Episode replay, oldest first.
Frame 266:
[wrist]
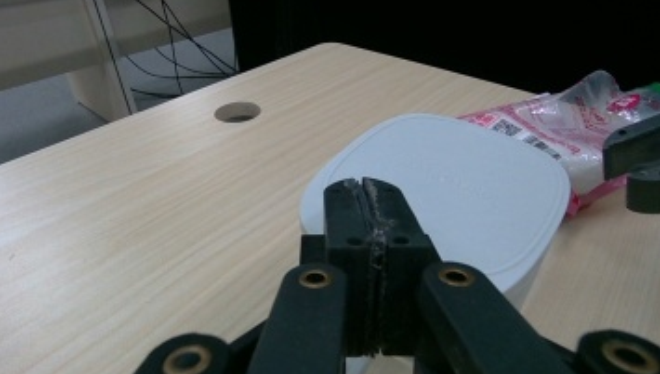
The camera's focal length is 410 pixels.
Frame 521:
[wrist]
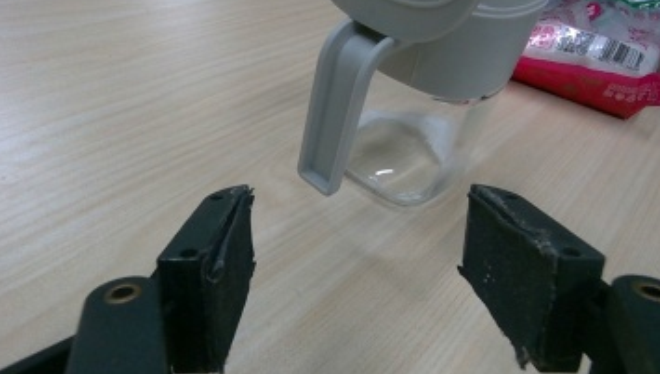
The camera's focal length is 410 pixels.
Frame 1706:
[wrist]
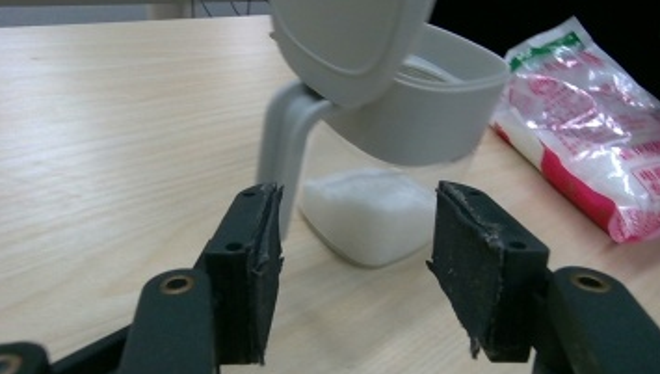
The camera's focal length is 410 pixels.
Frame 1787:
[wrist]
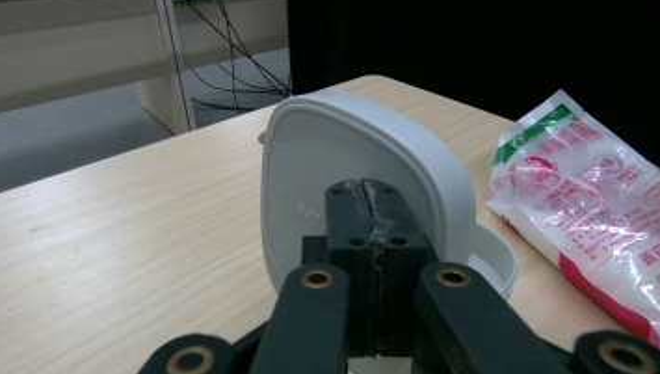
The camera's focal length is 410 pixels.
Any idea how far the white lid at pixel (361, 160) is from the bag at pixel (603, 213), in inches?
10.0
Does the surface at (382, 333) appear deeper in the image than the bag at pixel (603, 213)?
No.
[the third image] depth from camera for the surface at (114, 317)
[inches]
6.7
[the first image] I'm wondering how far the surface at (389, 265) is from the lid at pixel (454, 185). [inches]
2.6
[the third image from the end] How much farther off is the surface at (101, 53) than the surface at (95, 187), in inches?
3.4
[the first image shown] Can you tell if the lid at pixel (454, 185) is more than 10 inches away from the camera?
No.
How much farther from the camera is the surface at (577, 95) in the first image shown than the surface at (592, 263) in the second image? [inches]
10.8
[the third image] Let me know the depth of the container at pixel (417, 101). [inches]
6.0
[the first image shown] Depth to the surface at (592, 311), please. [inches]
9.2
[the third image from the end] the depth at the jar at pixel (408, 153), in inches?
9.8
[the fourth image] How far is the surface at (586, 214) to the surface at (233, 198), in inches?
11.4
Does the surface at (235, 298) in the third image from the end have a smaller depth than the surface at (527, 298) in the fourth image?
Yes.
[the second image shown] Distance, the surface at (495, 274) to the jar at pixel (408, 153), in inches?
6.5
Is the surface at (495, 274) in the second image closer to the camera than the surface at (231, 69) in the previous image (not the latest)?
Yes.
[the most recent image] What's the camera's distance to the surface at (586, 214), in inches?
11.4
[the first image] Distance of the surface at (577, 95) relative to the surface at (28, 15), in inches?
62.0
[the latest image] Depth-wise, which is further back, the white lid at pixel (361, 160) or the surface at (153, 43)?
surface at (153, 43)
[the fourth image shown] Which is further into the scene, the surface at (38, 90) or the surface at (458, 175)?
surface at (38, 90)
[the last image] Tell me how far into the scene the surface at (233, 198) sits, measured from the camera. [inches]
14.9
